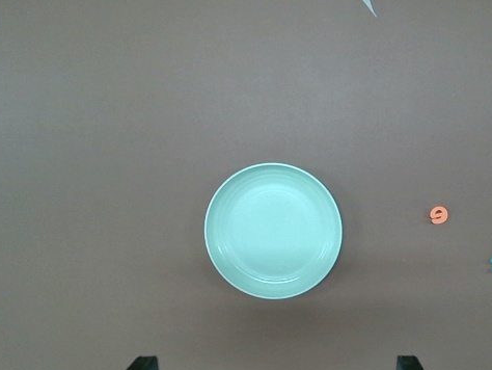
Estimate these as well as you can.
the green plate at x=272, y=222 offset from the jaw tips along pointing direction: 17in
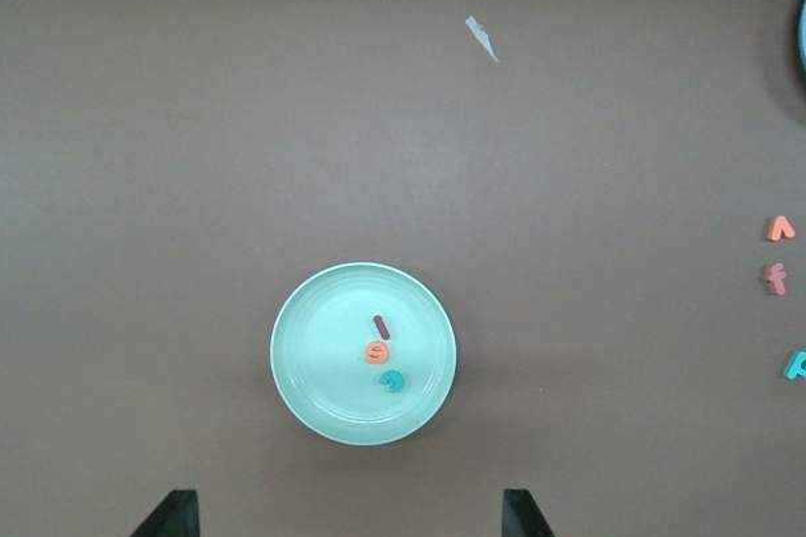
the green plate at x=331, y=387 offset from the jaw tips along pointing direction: 16in
